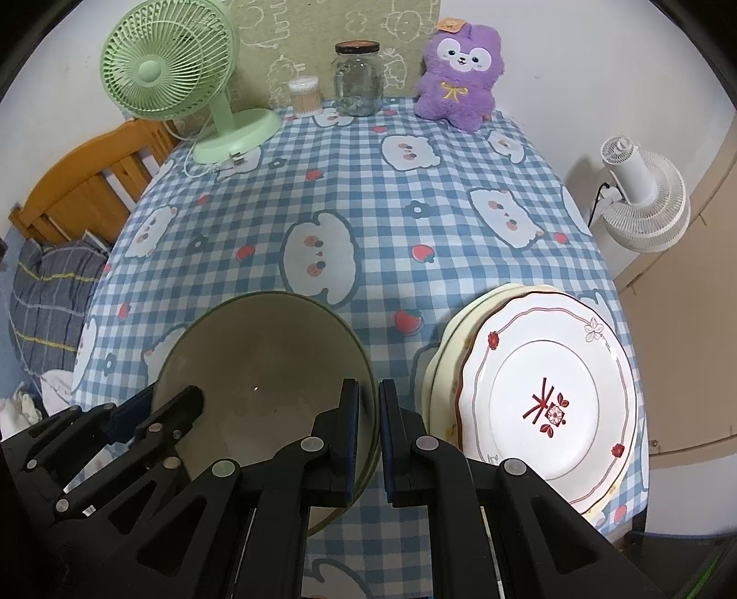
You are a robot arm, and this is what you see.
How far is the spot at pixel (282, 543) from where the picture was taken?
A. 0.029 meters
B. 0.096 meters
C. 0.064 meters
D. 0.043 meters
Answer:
D.
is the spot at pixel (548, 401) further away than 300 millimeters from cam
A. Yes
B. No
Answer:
B.
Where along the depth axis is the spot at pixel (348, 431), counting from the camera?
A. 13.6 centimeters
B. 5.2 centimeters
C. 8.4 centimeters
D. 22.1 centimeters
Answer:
C.
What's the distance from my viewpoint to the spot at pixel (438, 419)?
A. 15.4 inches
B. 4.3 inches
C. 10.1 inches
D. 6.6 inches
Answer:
D.
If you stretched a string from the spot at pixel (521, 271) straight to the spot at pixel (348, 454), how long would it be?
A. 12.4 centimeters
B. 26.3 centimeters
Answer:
B.
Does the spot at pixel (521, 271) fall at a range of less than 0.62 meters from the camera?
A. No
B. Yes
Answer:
B.
